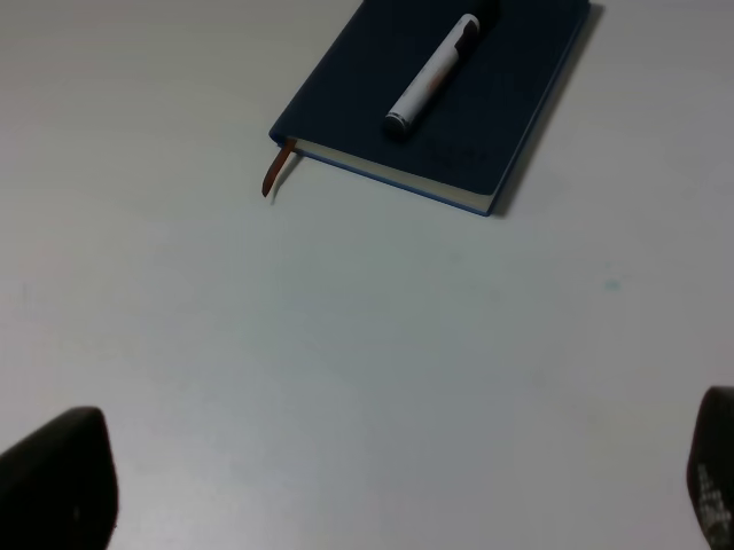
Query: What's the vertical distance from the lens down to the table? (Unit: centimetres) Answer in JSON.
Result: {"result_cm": 34.0}
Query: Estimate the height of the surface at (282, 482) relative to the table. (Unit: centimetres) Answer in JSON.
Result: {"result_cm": 0.0}
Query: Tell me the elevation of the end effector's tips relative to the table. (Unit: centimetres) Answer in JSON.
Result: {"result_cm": 21.9}
